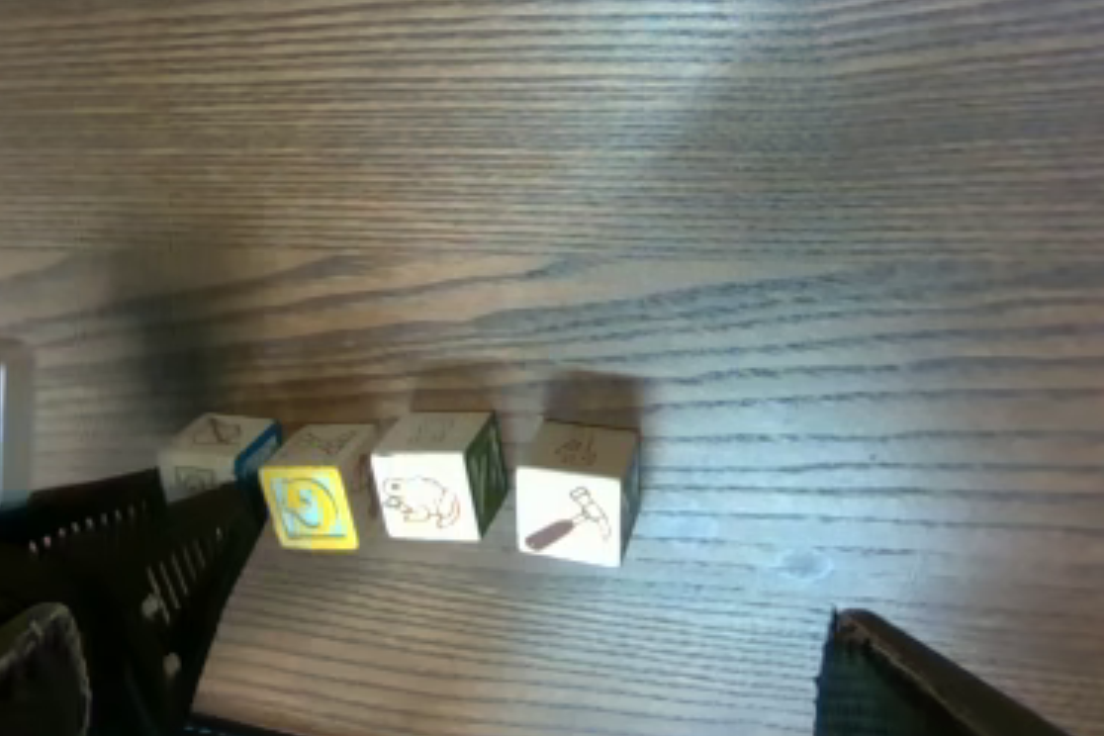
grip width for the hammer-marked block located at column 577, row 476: 3.3 cm.
